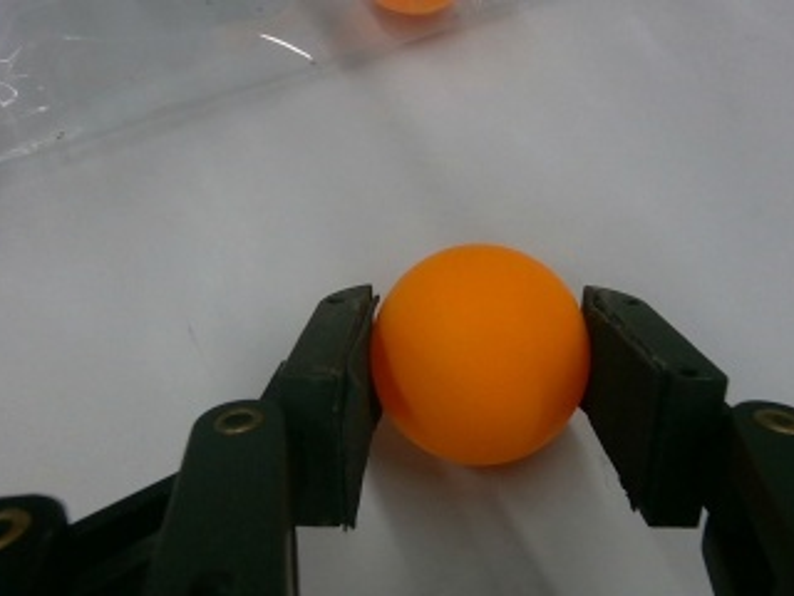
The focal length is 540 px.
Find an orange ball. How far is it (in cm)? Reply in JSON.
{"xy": [480, 351], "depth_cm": 7.2}
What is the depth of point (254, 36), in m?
0.15
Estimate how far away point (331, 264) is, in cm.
12.7
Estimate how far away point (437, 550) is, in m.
0.10
